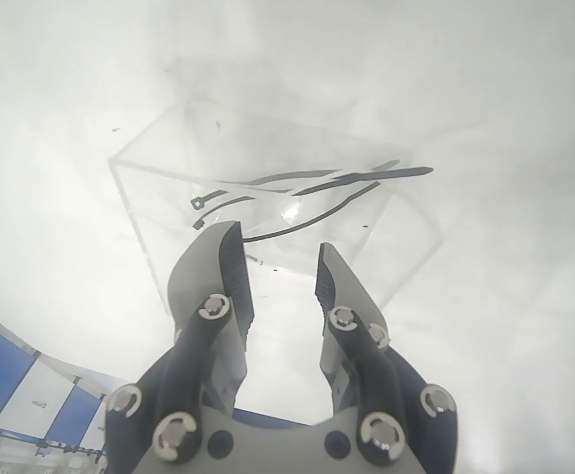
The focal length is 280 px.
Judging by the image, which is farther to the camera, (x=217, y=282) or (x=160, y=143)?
(x=160, y=143)

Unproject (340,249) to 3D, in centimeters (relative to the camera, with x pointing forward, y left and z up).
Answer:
(14.6, -2.8, -0.7)

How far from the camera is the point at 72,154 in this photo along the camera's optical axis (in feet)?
0.430

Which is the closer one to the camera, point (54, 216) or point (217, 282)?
point (217, 282)

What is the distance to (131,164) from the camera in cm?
13.0

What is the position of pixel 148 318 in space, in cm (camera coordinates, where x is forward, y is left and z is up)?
(26.0, 13.5, -7.9)

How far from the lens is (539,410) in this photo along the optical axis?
250mm

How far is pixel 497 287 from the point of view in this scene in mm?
143

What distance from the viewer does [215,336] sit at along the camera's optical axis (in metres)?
0.077

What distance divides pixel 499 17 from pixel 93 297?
0.317 m

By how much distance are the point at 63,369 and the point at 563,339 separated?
5.181m

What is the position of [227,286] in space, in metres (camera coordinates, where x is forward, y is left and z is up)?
(0.098, 0.021, -0.018)

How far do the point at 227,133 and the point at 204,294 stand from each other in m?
0.063

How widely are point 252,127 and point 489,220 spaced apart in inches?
4.14

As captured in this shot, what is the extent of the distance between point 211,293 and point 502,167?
0.113 meters

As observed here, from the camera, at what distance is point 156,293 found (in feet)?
0.717

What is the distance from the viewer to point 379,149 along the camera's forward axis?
0.104 meters

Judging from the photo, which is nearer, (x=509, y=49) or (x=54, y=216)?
(x=509, y=49)

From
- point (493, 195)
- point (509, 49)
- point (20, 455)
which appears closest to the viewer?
point (509, 49)

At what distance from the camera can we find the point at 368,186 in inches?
4.56

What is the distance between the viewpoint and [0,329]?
300.7cm

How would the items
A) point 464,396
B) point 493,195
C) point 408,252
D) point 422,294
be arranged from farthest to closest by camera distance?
point 464,396 > point 422,294 > point 408,252 > point 493,195

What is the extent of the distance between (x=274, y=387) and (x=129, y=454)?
0.334m
